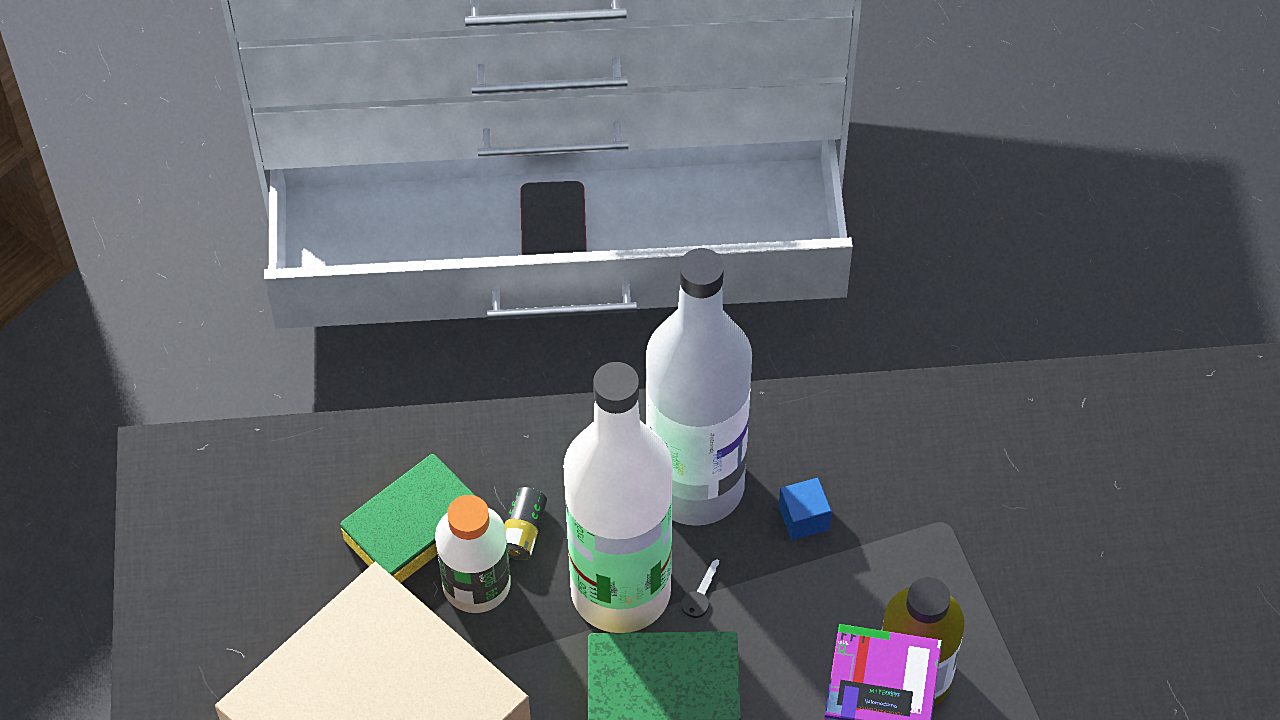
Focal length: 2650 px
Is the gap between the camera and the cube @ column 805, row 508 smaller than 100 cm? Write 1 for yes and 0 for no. 0
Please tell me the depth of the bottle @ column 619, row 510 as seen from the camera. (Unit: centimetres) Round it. 183
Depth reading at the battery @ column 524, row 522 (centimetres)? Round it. 201
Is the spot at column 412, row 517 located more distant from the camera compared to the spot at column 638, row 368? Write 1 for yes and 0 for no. 0
